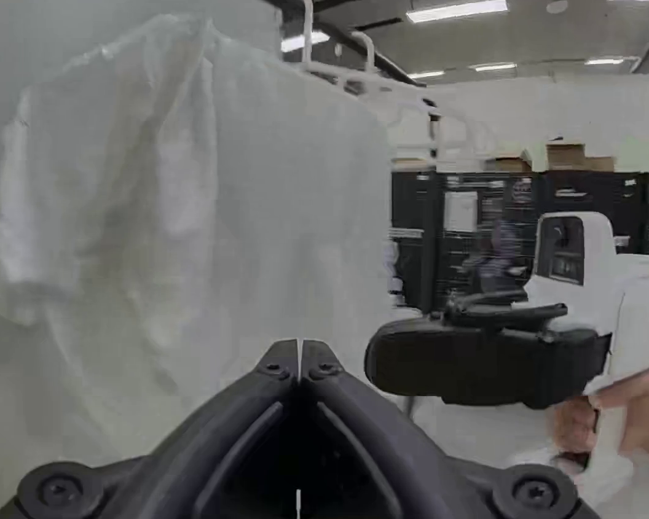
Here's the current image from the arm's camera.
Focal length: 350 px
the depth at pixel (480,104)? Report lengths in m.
5.003 meters

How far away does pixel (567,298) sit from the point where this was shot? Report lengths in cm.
15.8 centimeters

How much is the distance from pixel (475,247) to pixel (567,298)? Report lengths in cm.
254.1 centimeters

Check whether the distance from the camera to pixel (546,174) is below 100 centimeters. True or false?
False

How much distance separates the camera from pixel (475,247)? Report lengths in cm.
248.9 centimeters

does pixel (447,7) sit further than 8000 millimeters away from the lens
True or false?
False

